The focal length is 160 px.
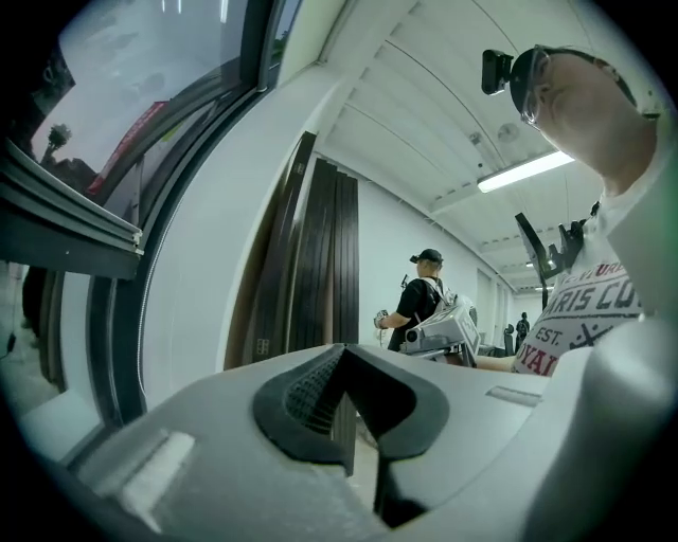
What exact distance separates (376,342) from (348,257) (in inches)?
60.38

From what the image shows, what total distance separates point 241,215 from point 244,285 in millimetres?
224

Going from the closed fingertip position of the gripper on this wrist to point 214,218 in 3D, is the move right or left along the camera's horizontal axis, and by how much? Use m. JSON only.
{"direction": "left", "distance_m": 0.373}

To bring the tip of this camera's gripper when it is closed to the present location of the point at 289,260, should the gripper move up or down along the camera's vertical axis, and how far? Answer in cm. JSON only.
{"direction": "up", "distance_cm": 9.0}

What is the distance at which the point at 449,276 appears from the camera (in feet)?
8.826

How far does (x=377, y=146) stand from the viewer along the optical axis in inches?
65.00

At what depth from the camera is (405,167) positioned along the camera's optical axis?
6.114 ft

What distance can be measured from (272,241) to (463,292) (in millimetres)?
3732

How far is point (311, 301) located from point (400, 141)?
78.81 inches

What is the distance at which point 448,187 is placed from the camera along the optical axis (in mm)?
1952

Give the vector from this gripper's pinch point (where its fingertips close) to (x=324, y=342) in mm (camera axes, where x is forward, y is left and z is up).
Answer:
(527, 77, -254)

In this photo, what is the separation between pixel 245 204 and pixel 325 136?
5.530ft

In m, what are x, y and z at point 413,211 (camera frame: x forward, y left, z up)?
(2.459, -1.211, 0.980)

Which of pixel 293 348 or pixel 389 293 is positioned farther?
pixel 389 293

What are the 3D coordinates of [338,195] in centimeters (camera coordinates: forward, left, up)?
(75.9, 1.4, 37.3)

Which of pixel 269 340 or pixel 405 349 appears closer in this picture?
pixel 405 349

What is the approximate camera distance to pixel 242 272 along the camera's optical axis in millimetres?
437

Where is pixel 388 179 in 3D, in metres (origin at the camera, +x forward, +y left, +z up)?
(2.096, -0.682, 1.313)

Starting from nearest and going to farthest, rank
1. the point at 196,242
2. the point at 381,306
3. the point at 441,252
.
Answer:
1. the point at 196,242
2. the point at 381,306
3. the point at 441,252

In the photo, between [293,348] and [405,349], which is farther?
[293,348]

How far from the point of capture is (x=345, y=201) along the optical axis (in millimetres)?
774

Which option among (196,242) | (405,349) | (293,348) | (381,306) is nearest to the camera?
(405,349)

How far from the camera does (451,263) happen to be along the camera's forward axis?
277.9 cm

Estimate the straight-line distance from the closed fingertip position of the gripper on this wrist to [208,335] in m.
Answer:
0.450

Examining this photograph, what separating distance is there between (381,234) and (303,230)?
64.99 inches

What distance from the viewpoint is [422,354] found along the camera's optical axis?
0.537 ft

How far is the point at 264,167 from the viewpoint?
17.85 inches
